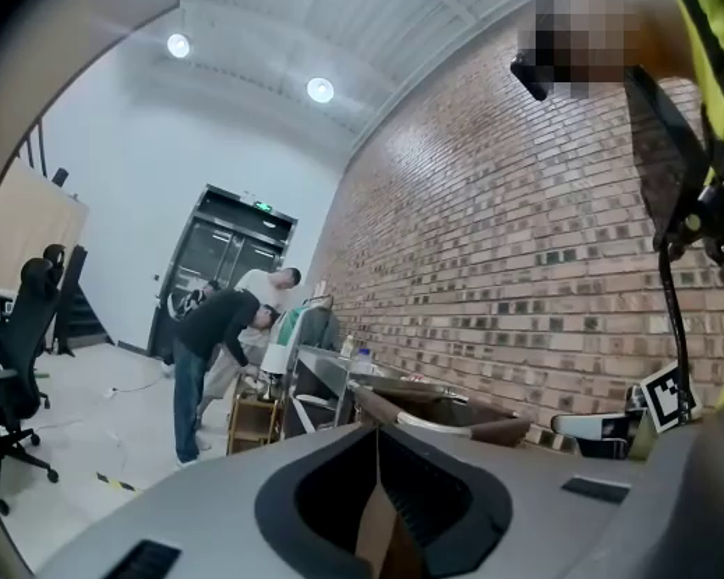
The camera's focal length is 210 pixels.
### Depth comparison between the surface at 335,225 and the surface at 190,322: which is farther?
the surface at 335,225

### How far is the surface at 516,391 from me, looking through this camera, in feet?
1.8 ft

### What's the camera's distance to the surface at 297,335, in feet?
5.3 ft

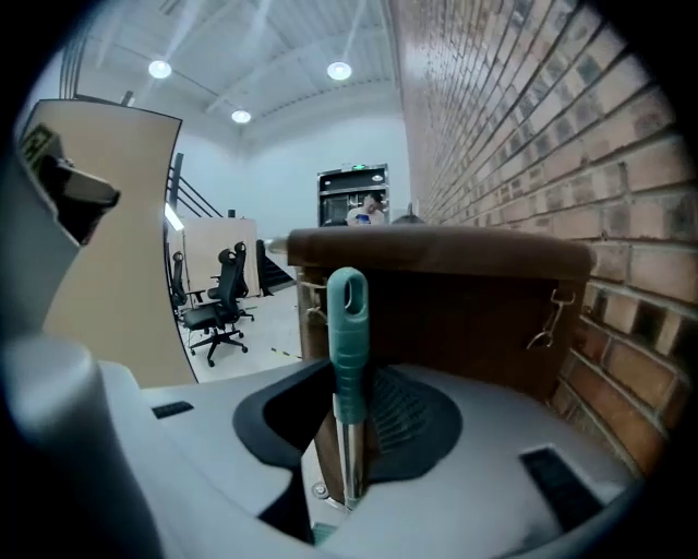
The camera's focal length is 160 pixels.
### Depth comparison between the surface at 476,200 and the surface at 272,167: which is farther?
the surface at 272,167

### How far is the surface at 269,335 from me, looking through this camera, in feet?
6.4 ft

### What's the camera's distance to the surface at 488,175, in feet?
1.4 ft

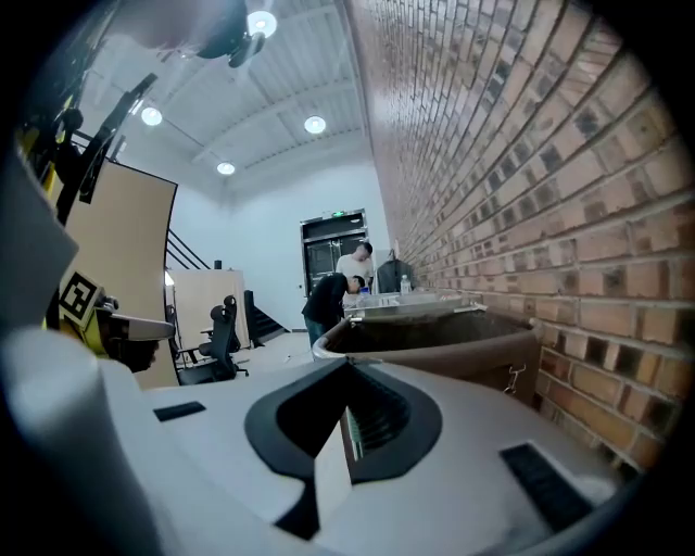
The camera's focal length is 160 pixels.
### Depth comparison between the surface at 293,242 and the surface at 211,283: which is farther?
the surface at 293,242

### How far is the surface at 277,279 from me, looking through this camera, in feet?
15.8 ft

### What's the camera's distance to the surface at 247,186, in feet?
16.4 ft

